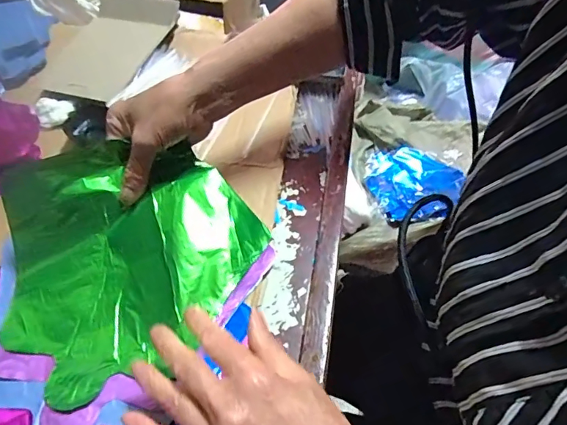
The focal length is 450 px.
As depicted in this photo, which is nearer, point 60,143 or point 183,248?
point 183,248

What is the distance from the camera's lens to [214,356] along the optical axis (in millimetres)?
284

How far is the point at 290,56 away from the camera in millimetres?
408

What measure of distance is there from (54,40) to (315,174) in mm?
426

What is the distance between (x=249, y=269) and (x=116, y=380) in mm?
140

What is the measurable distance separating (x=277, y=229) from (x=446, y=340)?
209mm

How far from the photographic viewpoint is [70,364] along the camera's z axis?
0.347 m

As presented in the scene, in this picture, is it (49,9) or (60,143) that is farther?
(49,9)

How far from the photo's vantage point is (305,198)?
46.1cm

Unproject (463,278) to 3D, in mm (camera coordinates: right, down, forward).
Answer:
(100, 37, 256)

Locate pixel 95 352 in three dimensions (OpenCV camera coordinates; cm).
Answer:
(-15.2, 11.3, 35.4)

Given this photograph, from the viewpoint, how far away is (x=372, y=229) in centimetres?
104.1

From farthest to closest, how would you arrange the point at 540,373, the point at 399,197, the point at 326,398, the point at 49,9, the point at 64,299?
the point at 399,197 > the point at 49,9 > the point at 64,299 > the point at 326,398 > the point at 540,373

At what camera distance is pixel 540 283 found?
0.699 ft

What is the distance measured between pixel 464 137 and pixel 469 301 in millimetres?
1158

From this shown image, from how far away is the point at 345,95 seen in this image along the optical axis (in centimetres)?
54.6

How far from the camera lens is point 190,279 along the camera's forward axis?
382 mm

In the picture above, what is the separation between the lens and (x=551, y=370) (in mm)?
196

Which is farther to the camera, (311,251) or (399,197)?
(399,197)

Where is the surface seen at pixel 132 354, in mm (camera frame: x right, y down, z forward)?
(-122, 114, 356)

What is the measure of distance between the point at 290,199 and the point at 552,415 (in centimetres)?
31.1

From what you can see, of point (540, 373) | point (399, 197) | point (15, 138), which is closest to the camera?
point (540, 373)

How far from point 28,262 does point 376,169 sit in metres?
0.890
